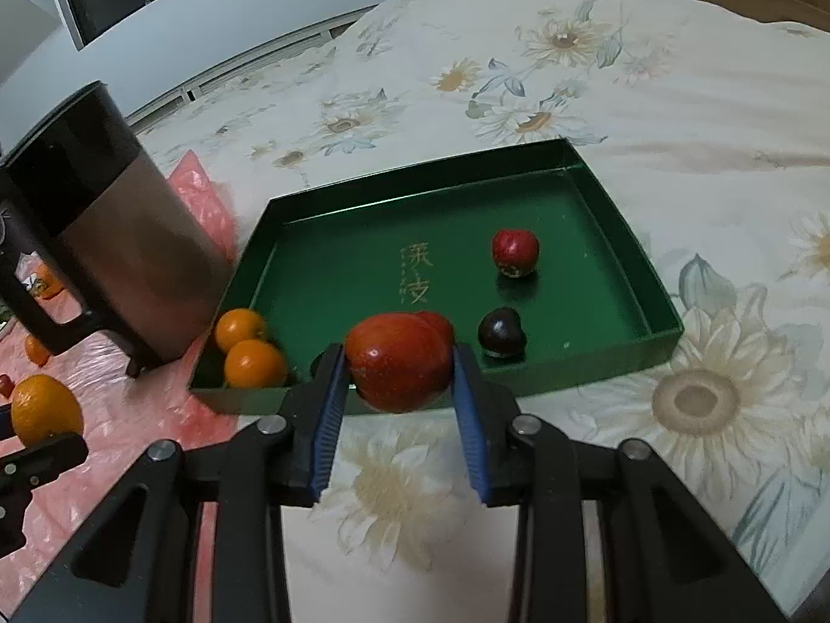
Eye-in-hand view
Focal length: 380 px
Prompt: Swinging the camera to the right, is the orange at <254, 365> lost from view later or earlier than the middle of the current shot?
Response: earlier

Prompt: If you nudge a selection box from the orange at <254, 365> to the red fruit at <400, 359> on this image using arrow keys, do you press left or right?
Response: right

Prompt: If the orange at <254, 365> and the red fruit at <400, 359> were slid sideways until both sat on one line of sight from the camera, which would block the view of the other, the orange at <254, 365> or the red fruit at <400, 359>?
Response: the red fruit

